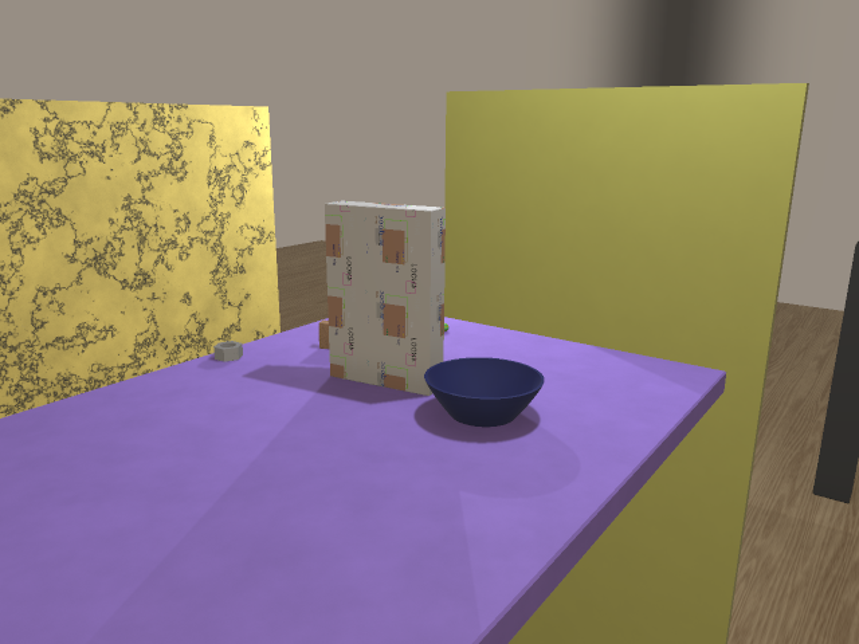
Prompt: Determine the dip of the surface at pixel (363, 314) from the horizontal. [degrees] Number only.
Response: 90

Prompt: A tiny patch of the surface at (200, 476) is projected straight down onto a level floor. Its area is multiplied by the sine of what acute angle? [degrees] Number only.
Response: 90

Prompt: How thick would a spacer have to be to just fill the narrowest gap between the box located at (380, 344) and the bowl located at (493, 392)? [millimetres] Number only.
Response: 11

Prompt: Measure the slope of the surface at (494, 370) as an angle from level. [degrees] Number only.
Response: 59

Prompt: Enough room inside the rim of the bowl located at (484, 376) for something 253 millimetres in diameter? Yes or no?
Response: no

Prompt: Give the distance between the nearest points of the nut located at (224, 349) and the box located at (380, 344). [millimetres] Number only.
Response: 141

